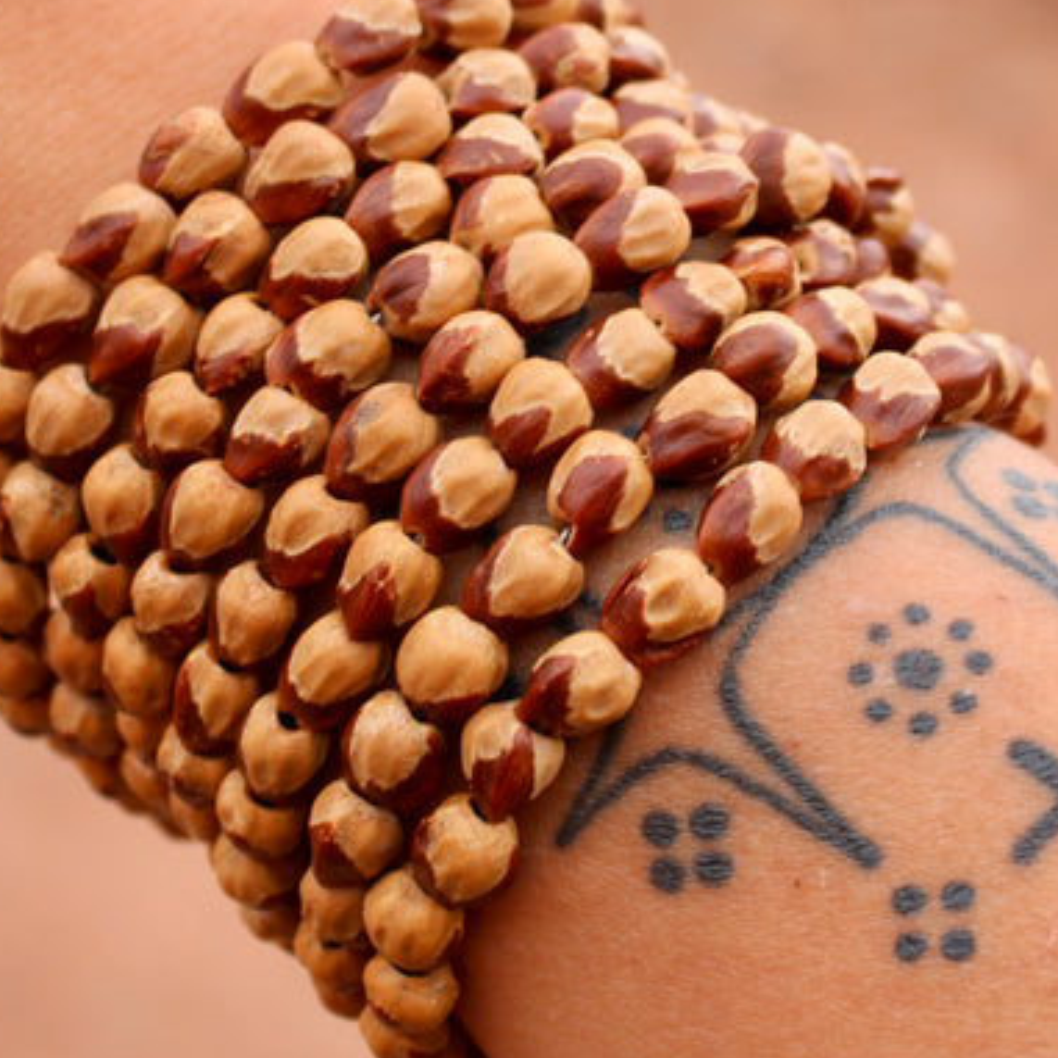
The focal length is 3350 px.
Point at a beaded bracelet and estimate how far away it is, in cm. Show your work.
Pixel: (392, 437)
Edge pixels: (84, 770), (759, 120)
Size in pixels = √((759 − 84)² + (770 − 120)²) = 937 px
Physical size ≈ 6.3 cm
Depth = focal length × physical size / size in pixels = 3350 × 6.3 / 937 = 22.5 cm
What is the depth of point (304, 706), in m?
0.22
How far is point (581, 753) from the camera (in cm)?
21.7
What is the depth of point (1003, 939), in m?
0.20
